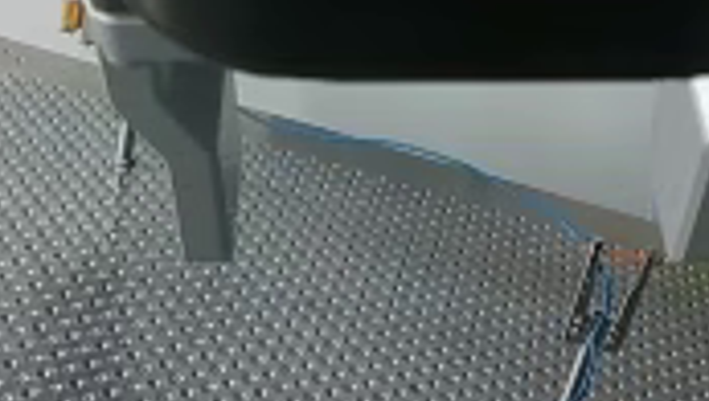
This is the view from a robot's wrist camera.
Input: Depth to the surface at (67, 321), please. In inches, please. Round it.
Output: about 30 inches
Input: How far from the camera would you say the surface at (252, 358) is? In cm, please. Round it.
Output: about 78 centimetres
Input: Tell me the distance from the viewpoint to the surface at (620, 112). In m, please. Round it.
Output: about 1.51 metres
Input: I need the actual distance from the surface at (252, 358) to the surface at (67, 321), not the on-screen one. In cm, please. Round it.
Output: about 12 centimetres
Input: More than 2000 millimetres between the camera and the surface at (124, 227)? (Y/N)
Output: N
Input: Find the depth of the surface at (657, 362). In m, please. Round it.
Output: about 0.88 metres
